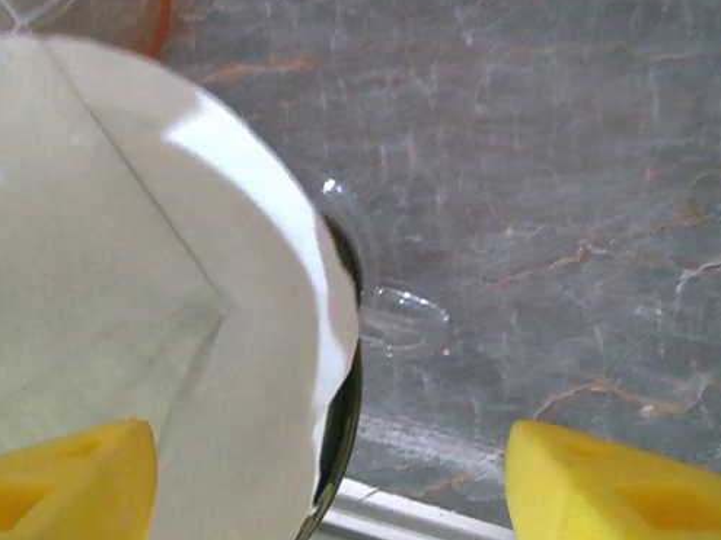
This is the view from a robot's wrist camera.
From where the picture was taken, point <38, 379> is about 4.6 inches away.
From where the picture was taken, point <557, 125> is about 10.4 inches away.
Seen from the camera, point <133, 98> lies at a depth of 3.7 inches.
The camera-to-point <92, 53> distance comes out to 3.5 inches.
